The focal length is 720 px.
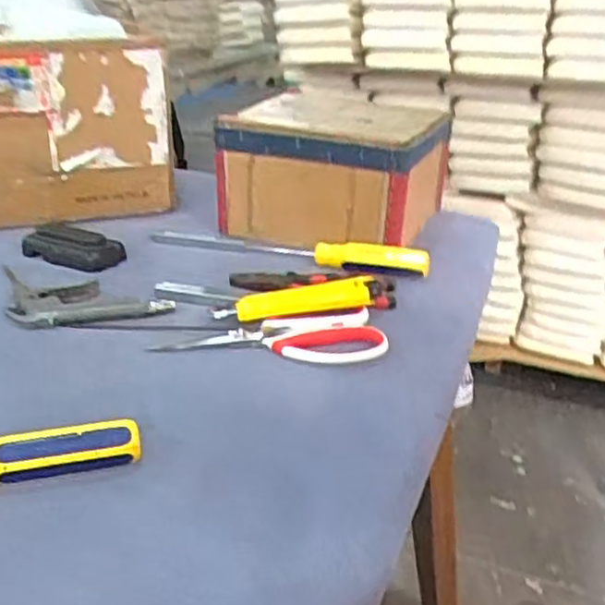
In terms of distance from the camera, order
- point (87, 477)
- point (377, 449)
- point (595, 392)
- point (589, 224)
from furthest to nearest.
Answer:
point (595, 392) > point (589, 224) > point (377, 449) > point (87, 477)

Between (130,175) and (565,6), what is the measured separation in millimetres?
973

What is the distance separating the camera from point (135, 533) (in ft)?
1.269

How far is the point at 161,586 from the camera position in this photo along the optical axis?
35.9 cm

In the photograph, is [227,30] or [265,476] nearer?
[265,476]

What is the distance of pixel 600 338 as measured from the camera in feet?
5.864

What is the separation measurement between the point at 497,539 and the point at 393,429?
1.060m

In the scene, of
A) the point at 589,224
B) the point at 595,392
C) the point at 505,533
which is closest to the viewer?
the point at 505,533

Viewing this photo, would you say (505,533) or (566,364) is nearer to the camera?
(505,533)

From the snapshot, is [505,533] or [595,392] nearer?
[505,533]

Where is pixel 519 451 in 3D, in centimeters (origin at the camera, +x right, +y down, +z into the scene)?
(51.1, 35.0, 166.9)

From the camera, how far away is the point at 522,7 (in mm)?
1494

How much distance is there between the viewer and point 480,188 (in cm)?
169.0

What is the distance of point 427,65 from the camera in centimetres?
154.1

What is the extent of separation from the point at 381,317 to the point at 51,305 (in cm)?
28.8

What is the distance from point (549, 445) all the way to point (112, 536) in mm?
1472

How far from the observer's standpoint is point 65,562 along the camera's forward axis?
368 millimetres

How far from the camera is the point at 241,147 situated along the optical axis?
0.772m

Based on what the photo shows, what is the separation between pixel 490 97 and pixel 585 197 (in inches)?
12.81

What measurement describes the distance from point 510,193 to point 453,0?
0.469 metres

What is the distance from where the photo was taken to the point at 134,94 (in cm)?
82.2

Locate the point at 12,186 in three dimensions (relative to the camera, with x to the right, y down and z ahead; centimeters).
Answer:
(-32.3, -13.0, 80.4)

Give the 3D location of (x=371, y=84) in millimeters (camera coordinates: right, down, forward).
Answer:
(158, -496, 1634)
